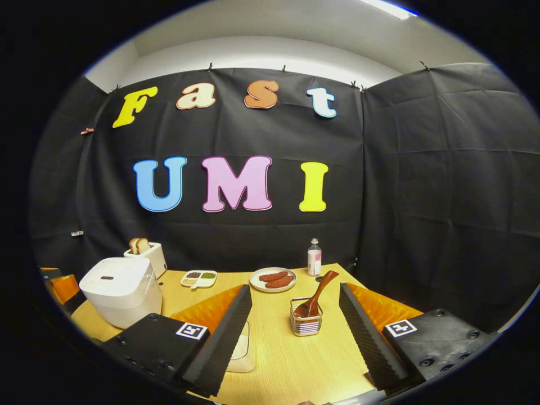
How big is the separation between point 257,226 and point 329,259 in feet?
1.65

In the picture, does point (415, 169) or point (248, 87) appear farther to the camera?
point (248, 87)

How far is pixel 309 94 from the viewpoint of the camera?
3.274ft

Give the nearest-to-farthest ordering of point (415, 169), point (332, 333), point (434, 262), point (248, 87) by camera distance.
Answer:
point (332, 333)
point (434, 262)
point (415, 169)
point (248, 87)

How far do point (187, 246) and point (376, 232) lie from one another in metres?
1.10

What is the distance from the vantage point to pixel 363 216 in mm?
1088

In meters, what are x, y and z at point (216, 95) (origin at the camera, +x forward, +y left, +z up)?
(0.853, 0.333, 0.702)

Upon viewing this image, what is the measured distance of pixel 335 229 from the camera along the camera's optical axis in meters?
1.04

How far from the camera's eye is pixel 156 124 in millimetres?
796

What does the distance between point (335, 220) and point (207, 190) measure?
75.1 cm

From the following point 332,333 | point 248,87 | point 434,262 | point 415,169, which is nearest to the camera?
point 332,333

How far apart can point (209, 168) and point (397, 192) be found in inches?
40.70

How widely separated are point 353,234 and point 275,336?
0.90m

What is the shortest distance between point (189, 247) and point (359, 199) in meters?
1.06

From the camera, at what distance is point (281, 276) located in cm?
73.2

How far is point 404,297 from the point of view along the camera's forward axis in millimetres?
662

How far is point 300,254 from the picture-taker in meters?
0.98

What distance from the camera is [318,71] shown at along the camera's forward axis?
1020mm

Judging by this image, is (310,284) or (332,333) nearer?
(332,333)

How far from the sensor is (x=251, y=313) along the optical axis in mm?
486

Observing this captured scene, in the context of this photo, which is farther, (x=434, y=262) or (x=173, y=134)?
(x=173, y=134)

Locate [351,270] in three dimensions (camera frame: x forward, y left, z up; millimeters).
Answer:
(1071, -547, -528)

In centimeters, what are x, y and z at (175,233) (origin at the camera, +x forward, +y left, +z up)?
(85.1, 49.9, -17.5)
